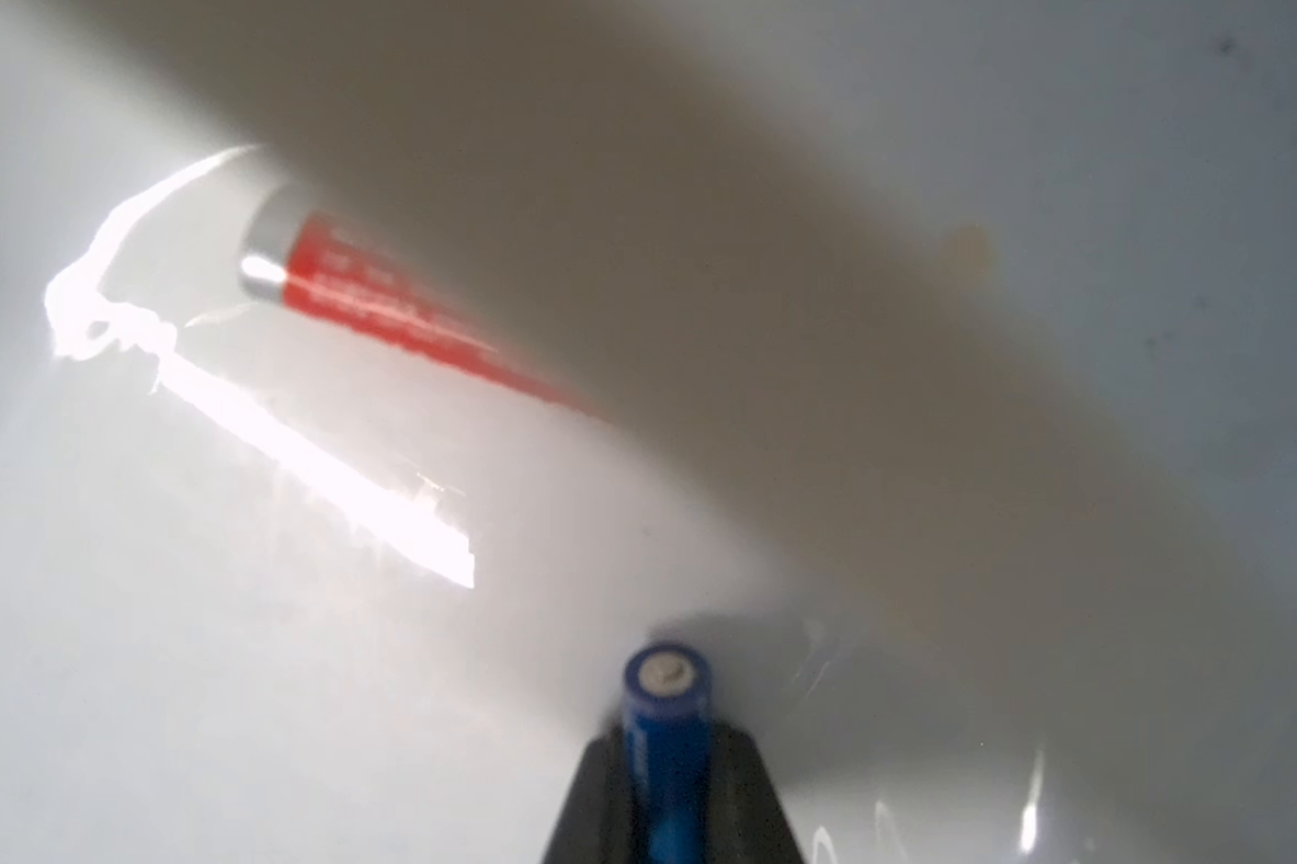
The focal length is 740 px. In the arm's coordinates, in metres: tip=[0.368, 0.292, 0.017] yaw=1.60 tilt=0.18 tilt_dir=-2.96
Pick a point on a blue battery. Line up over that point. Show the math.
Blue battery: pixel (666, 705)
Where the gripper would land: (650, 758)
Error right in the image ≈ 0.001 m
Error up in the image ≈ 0.015 m
Image right, in the arm's axes = (cos(yaw), sin(yaw)) = (cos(1.60), sin(1.60)) = (-0.029, 1.000)
Image up, in the arm's axes = (-sin(yaw), cos(yaw)) = (-1.000, -0.029)
Move = error right × image right + error up × image up = 0.001 × (-0.029, 1.000) + 0.015 × (-1.000, -0.029) = (-0.015, 0.001) m
Target = tip + move = (0.368, 0.292) + (-0.015, 0.001) = (0.353, 0.293) m
Distance to move = √((-0.015)² + 0.001²) = 0.015 m
Already lined up (within 0.02 m)? 0.015 < 0.02, so yes
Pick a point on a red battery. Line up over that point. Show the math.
Red battery: pixel (386, 310)
Where the gripper would land: (650, 758)
Error right in the image ≈ -0.027 m
Error up in the image ≈ 0.056 m
Image right, in the arm's axes = (cos(yaw), sin(yaw)) = (cos(1.60), sin(1.60)) = (-0.029, 1.000)
Image up, in the arm's axes = (-sin(yaw), cos(yaw)) = (-1.000, -0.029)
Move = error right × image right + error up × image up = -0.027 × (-0.029, 1.000) + 0.056 × (-1.000, -0.029) = (-0.055, -0.029) m
Target = tip + move = (0.368, 0.292) + (-0.055, -0.029) = (0.313, 0.263) m
Distance to move = √((-0.055)² + (-0.029)²) = 0.062 m
Already lined up (within 0.02 m)? 0.062 ≥ 0.02, so no
